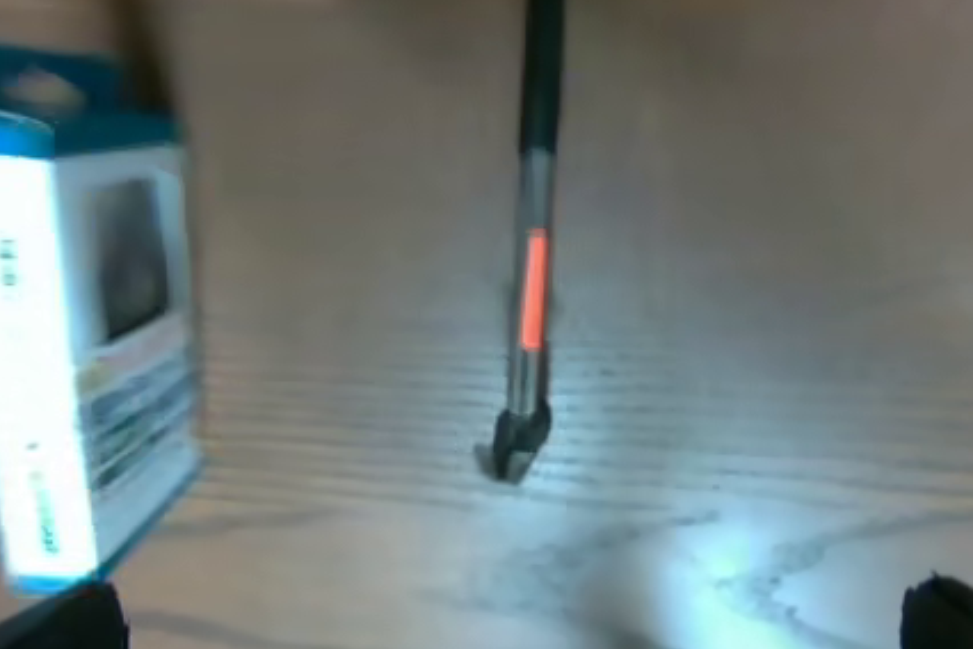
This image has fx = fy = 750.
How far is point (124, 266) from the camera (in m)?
0.216
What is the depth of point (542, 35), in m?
0.222
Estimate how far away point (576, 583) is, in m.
0.287
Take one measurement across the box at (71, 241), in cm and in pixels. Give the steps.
Real size ≈ 14.7 cm
Endpoints: (37, 51), (127, 552)
Size in pixels = √((127 − 37)² + (552 − 51)²) = 509 px
